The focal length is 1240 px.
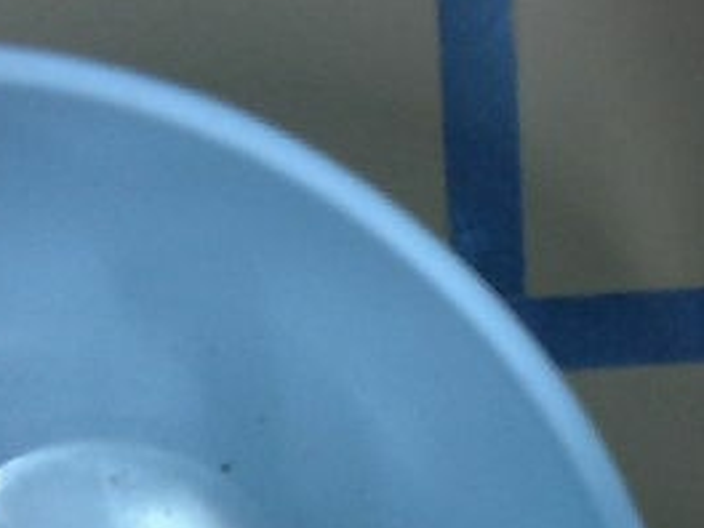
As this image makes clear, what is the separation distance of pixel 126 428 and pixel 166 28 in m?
0.054

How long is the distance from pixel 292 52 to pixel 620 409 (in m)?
0.066

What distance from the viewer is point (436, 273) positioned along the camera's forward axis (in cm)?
13.3

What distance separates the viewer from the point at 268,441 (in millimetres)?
160

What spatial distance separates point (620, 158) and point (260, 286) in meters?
0.054

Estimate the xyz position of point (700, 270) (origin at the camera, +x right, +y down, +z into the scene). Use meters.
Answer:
(0.047, 0.001, 0.166)

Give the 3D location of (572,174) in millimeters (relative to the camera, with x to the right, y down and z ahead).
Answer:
(30, -12, 168)

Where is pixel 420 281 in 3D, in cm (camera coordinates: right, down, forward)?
(0.7, 0.2, 13.4)

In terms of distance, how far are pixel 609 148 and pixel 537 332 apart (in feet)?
0.087

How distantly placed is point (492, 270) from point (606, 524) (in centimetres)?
5.0

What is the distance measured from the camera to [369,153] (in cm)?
17.0

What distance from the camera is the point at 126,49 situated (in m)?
0.173

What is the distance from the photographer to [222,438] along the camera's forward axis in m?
0.162

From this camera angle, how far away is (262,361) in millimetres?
154

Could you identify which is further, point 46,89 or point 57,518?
point 57,518

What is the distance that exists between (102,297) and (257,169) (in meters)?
0.030

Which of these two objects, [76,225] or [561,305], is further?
[561,305]

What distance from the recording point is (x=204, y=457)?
0.538 feet

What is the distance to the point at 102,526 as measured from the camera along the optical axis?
166mm

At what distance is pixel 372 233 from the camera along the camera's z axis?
13.4 centimetres

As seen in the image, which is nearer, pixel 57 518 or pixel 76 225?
pixel 76 225
